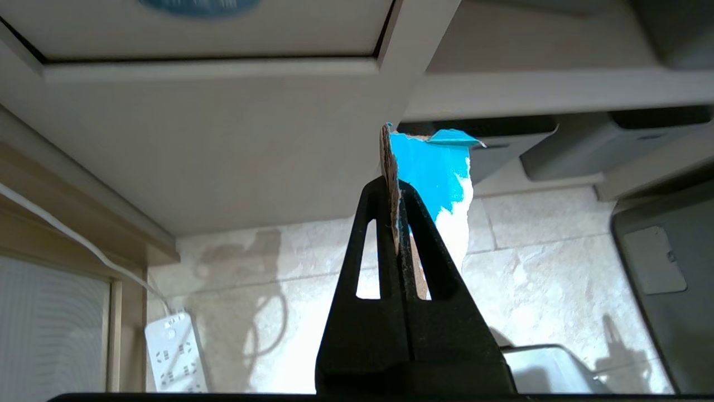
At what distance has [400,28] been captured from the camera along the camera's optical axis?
32.8cm

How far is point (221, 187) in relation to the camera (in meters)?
0.602

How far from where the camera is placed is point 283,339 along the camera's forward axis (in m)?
0.803

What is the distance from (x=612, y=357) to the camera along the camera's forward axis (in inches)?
35.79

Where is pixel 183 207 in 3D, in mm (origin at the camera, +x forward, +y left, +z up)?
(665, 318, -5)

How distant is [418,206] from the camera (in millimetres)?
113

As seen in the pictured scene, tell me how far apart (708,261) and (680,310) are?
0.144 m

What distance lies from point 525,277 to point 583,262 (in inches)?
7.23

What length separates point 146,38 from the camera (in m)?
0.305

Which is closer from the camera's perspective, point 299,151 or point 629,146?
point 299,151

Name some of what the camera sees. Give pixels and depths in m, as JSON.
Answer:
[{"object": "wrapper", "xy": [435, 178], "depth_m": 0.130}]

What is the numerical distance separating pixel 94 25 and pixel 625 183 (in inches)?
45.53

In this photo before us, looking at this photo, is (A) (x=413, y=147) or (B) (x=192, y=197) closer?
(A) (x=413, y=147)

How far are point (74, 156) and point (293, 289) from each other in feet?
1.692

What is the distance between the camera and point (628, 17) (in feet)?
2.124

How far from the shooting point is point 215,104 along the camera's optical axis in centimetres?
38.6

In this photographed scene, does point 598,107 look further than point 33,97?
Yes

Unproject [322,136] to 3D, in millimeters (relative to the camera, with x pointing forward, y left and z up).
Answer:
(491, 46, 93)
